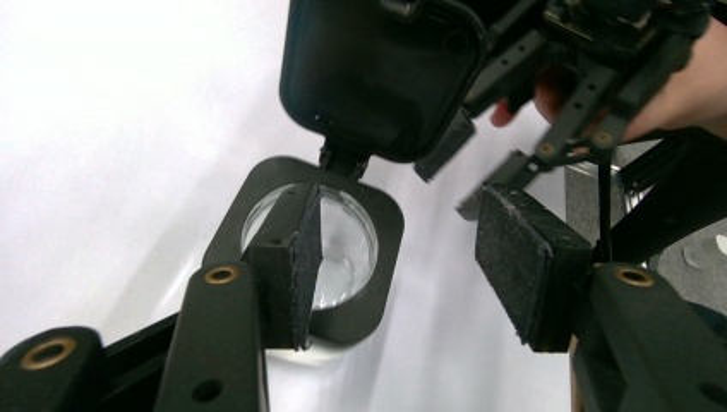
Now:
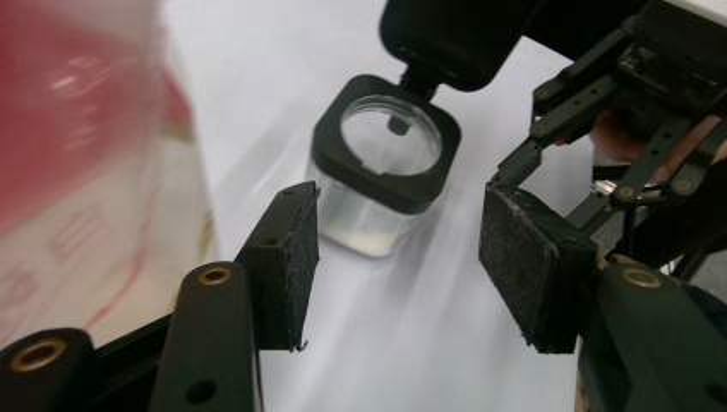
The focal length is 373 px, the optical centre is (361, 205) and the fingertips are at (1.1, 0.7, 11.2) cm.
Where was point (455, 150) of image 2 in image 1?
[398, 244]
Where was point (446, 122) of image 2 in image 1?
[383, 207]
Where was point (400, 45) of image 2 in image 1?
[314, 112]
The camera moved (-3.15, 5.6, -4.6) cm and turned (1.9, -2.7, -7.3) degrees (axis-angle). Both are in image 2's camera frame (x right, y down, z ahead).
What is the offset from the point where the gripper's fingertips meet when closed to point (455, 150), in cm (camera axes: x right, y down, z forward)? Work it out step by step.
Match in image 1: (398, 244)
Lens distortion: small
Corrected for the turn = (398, 244) rotated by (-1.9, 2.7, 7.3) degrees = (410, 262)
Shift in y = 262 - 150 = 112 px
Pixels from centre = 262 - 205 = 57 px
Depth = (focal length * move down - pixels from centre * move ahead) / shift = (373 * 5.6 - 57 * (-4.6)) / 112 = (2088.8 - (-262.2)) / 112 = 2351 / 112 = 21.0 cm
Right of the camera = (x - centre x) * depth / focal length = (455 - 361) * 21.0 / 373 = 5.3 cm
Down from the camera = (y - centre y) * depth / focal length = (150 - 205) * 21.0 / 373 = -3.1 cm
Offset = (right, down, depth) - fingertips = (5.3, -3.1, 21.0) - (1.1, 0.7, 11.2) = (4.2, -3.8, 9.8) cm
Is that point where the fingertips would close? no
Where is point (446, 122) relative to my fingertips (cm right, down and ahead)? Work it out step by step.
Match in image 1: (383, 207)
Lens distortion: small
Corrected for the turn = (383, 207) rotated by (-1.9, 2.7, 7.3) degrees = (399, 223)
Shift in y = 223 - 122 = 101 px
Pixels from centre = 223 - 205 = 18 px
Depth = (focal length * move down - pixels from centre * move ahead) / shift = (373 * 5.6 - 18 * (-4.6)) / 101 = (2088.8 - (-82.8)) / 101 = 2171.6 / 101 = 21.5 cm
Right of the camera = (x - centre x) * depth / focal length = (446 - 361) * 21.5 / 373 = 4.9 cm
Down from the camera = (y - centre y) * depth / focal length = (122 - 205) * 21.5 / 373 = -4.8 cm
Offset = (right, down, depth) - fingertips = (4.9, -4.8, 21.5) - (1.1, 0.7, 11.2) = (3.8, -5.5, 10.3) cm
Is that point where the fingertips would close? no
